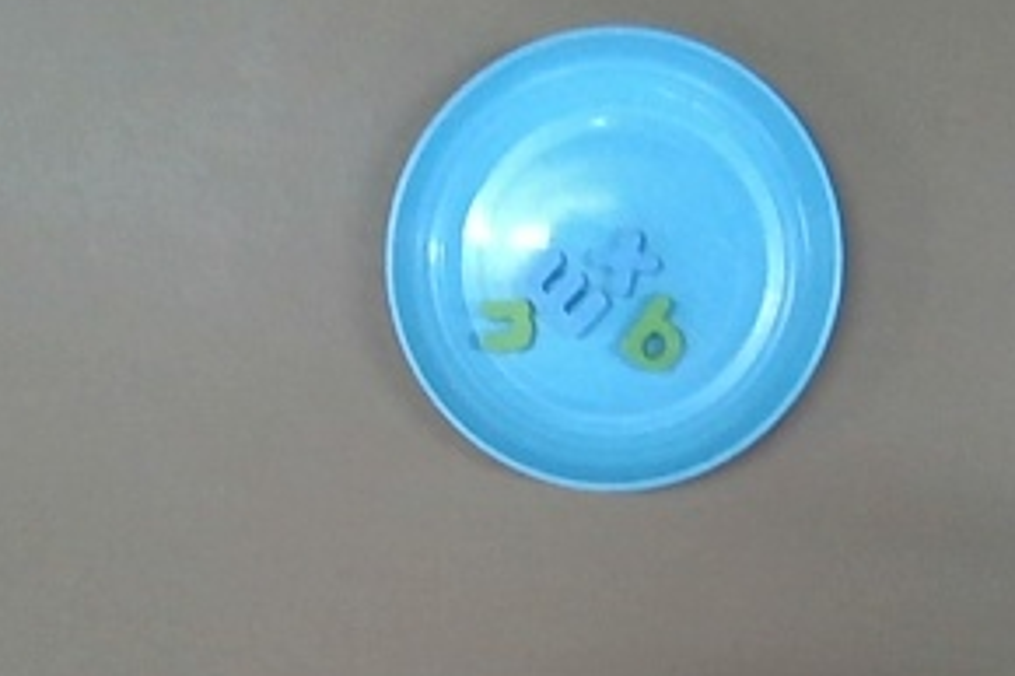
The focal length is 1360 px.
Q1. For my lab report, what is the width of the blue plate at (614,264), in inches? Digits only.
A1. 7.8

